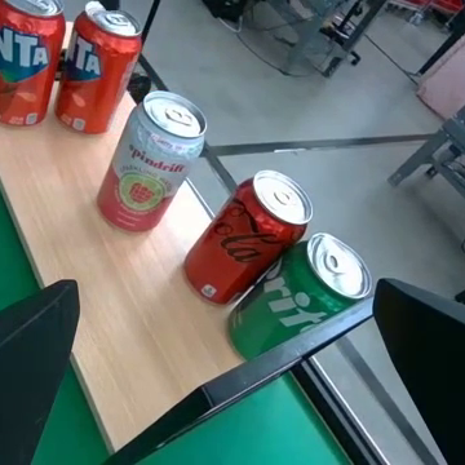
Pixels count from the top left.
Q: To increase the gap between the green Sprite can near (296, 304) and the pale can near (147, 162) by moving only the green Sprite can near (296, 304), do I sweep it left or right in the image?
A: Right
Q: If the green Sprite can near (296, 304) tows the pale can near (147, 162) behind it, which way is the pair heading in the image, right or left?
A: Right
